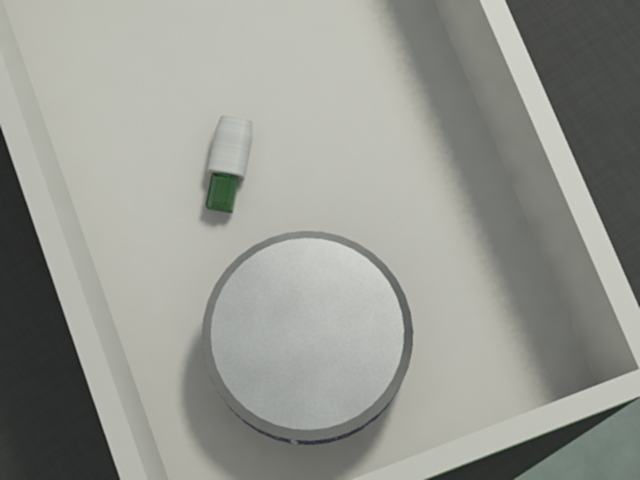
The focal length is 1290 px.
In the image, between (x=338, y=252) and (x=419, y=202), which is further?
(x=419, y=202)

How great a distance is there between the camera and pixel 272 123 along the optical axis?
57.0 centimetres

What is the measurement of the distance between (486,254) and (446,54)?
9.2 cm

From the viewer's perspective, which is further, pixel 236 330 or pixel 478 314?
pixel 478 314

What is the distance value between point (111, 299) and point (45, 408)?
53 mm

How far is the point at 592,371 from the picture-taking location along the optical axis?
21.42 inches

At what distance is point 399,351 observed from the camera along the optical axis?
0.513 meters

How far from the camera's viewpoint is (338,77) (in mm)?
575

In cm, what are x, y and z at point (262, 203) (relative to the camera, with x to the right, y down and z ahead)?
(-2.5, -1.6, 56.2)

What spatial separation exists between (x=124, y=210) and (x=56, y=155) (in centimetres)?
4.0

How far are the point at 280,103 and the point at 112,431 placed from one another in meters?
0.175

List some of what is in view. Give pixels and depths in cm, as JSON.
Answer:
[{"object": "can", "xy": [307, 337], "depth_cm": 51.4}]

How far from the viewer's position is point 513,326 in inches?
21.66

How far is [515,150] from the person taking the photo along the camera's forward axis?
53.6 centimetres

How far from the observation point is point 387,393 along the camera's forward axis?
511 mm

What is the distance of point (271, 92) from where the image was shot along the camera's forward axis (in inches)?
22.58

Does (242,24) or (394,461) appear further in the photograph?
(242,24)

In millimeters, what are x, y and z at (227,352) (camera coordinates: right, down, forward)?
(-37, 45, 513)
